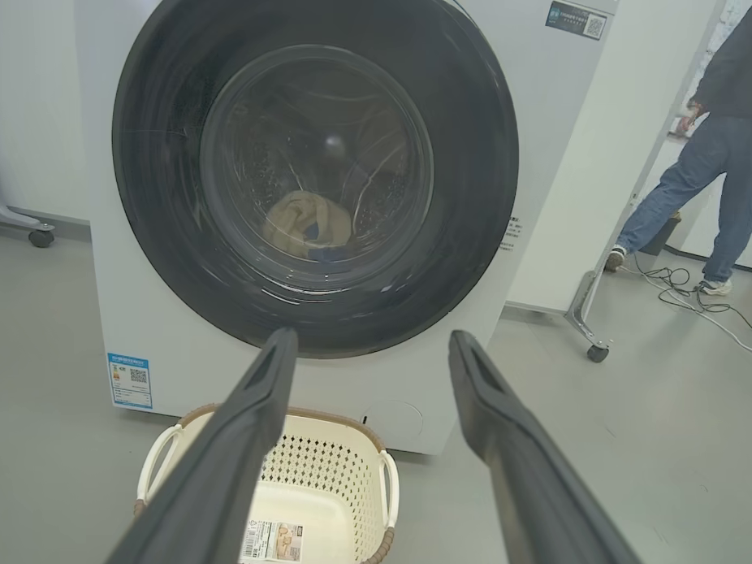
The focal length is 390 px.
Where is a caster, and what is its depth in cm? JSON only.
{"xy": [40, 238], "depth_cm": 112.4}
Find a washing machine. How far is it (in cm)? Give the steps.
Pixel: (328, 135)
Edges: (91, 226), (533, 226)
Size in the image = 533 - 91 = 442 px
Real size ≈ 57.6 cm
Distance = focal length × real size / size in the image = 390 × 57.6 / 442 = 50.8 cm
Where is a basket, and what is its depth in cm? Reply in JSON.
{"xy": [325, 494], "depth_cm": 59.4}
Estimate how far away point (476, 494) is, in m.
0.665
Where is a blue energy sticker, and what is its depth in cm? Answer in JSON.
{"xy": [130, 368], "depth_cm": 61.1}
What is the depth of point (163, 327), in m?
0.576
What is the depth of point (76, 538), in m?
0.479
